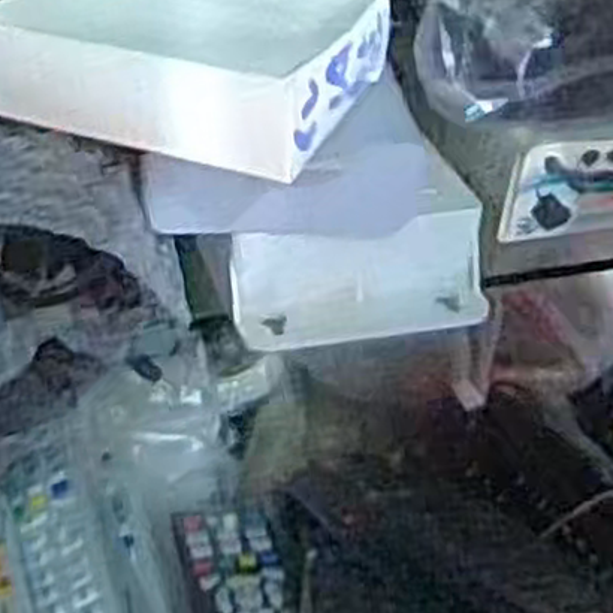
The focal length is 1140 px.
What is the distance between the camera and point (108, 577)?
0.448 m

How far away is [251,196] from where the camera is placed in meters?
0.325

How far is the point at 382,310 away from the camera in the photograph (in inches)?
14.15

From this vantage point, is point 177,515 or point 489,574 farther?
point 177,515

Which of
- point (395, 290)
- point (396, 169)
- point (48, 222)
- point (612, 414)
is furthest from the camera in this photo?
point (612, 414)

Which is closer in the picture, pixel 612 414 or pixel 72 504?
pixel 72 504

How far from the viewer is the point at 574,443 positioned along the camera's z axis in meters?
0.566

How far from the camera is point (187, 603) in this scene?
0.504 m

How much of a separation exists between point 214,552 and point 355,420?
0.101 metres

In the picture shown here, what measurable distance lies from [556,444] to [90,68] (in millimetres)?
350

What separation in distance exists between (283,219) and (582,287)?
32.7 cm

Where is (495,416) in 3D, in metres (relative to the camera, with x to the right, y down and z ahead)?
(0.094, 0.054, 0.577)

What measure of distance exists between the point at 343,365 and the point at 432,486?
0.076 meters

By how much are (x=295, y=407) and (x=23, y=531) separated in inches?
6.89

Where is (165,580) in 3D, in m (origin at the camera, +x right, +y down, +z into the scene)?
(-0.062, 0.120, 0.508)

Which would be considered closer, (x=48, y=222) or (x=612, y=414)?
(x=48, y=222)

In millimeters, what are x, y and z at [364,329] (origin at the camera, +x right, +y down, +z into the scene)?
(18, 7, 359)

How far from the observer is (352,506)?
1.798 feet

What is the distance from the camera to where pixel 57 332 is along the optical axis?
0.323 m

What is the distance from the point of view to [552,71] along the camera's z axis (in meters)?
0.377

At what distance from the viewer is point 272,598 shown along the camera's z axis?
0.518 meters

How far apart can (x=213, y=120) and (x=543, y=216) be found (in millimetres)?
155

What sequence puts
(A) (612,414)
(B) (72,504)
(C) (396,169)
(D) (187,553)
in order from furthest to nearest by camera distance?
1. (A) (612,414)
2. (D) (187,553)
3. (B) (72,504)
4. (C) (396,169)
